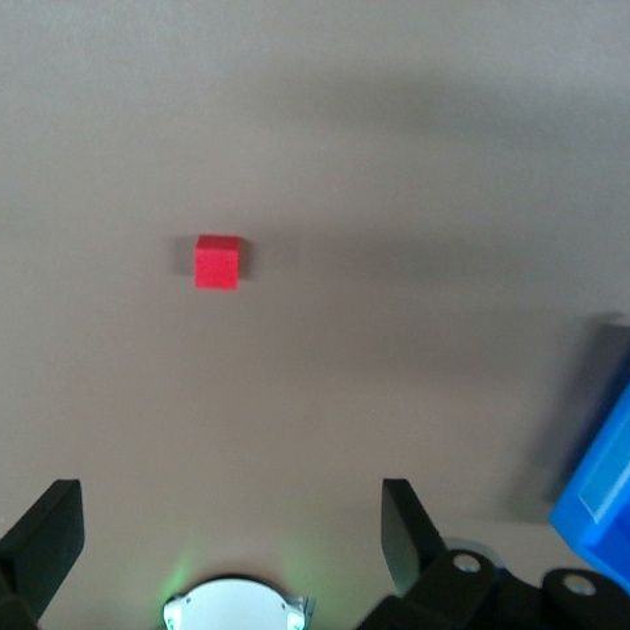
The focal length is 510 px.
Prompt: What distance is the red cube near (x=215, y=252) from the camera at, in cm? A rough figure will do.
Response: 40 cm, roughly.

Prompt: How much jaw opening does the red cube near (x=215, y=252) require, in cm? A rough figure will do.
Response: That'd be about 3 cm.

